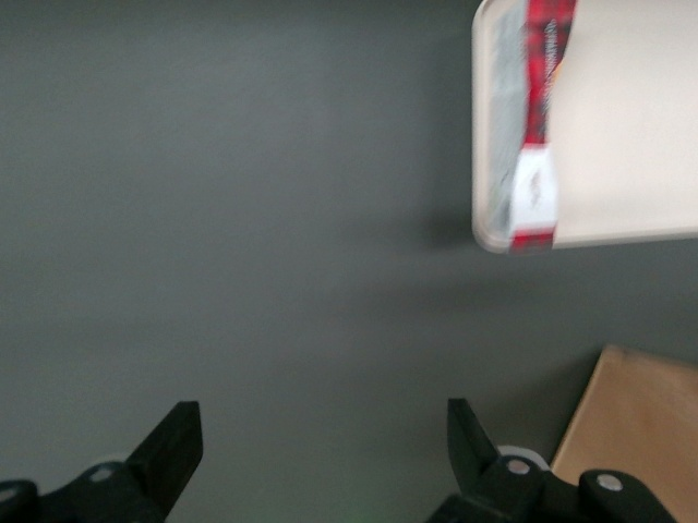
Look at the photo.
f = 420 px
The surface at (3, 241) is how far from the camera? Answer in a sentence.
The distance between the lens and the surface at (3, 241) is 46.6 centimetres.
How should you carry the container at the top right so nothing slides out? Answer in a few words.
By its rim, kept level
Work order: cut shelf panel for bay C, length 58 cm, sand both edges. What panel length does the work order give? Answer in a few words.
58 cm
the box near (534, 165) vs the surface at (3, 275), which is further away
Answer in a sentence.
Comparing how far the box near (534, 165) and the surface at (3, 275) are from the camera, the farther is the surface at (3, 275).
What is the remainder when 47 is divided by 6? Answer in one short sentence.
The remainder is 5.
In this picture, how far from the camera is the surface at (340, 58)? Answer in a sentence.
The surface at (340, 58) appears at a camera distance of 41.8 centimetres.
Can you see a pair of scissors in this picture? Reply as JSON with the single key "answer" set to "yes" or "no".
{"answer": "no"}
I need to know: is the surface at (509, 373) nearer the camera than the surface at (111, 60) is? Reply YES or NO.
NO
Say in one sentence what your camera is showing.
Two black gripper fingers are at the bottom of the view over a dark grey surface, with a pale tray holding a red plaid and white strip at the top right and a flat-faced tan object at the bottom right.
